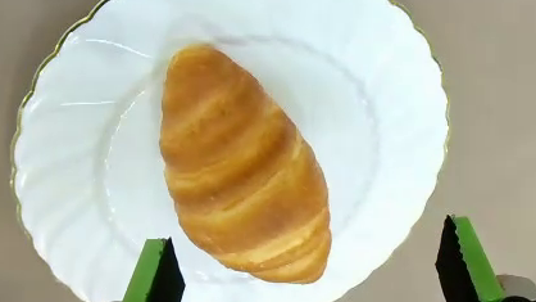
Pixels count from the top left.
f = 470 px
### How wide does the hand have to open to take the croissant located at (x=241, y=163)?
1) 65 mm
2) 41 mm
1) 65 mm

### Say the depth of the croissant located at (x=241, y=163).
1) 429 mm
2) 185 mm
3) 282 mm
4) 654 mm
2) 185 mm

